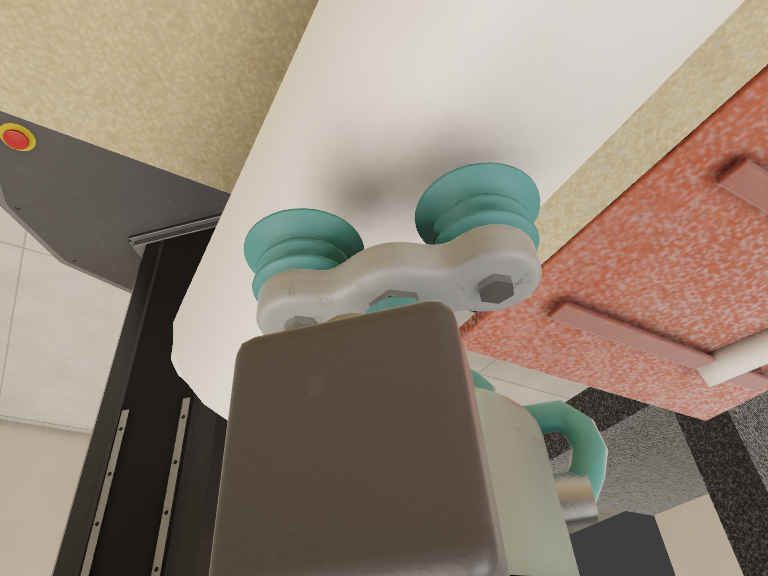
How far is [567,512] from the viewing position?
9.7 cm

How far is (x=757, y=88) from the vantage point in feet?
0.880

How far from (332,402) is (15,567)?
216.5 cm

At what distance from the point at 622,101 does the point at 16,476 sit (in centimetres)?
223.5

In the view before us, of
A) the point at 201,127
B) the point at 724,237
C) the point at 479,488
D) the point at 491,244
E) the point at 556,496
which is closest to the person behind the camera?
the point at 479,488

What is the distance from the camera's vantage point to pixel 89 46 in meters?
0.234

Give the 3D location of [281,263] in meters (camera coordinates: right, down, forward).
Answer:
(-0.025, -0.006, 0.140)

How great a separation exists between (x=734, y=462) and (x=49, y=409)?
1965 mm

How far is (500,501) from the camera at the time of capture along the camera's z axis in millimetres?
84

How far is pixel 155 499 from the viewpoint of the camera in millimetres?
671

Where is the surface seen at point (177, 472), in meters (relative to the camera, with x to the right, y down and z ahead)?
(-0.247, 0.220, 0.682)

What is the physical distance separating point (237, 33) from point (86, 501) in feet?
2.163

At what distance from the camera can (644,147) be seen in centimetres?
29.2

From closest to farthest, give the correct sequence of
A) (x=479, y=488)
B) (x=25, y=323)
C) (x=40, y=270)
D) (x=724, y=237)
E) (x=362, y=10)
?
(x=479, y=488)
(x=362, y=10)
(x=724, y=237)
(x=40, y=270)
(x=25, y=323)

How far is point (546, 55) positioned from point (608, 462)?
1.153 metres

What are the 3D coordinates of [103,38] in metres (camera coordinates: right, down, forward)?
(-0.114, -0.101, 0.232)

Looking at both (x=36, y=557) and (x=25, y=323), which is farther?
(x=36, y=557)

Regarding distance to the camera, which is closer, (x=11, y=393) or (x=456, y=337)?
(x=456, y=337)

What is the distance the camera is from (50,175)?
0.881 meters

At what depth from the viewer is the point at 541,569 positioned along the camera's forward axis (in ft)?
0.266

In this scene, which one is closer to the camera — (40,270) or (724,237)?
(724,237)

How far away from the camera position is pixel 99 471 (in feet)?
2.350

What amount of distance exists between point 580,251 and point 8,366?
73.21 inches
